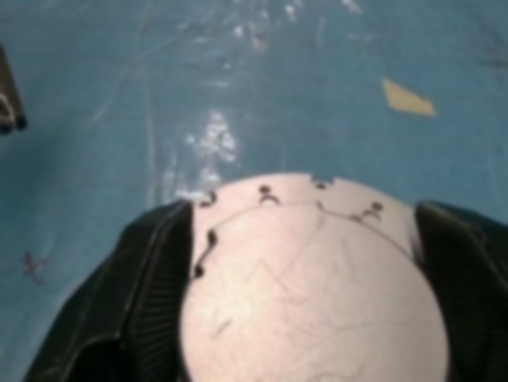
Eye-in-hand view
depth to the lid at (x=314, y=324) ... 8.0 centimetres.
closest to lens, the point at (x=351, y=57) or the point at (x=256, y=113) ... The point at (x=256, y=113).
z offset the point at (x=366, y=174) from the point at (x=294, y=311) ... 10.0 centimetres.
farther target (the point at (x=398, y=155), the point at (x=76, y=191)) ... The point at (x=398, y=155).
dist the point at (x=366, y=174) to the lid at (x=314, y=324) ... 11.3 centimetres.
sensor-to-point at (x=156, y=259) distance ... 7.7 centimetres.
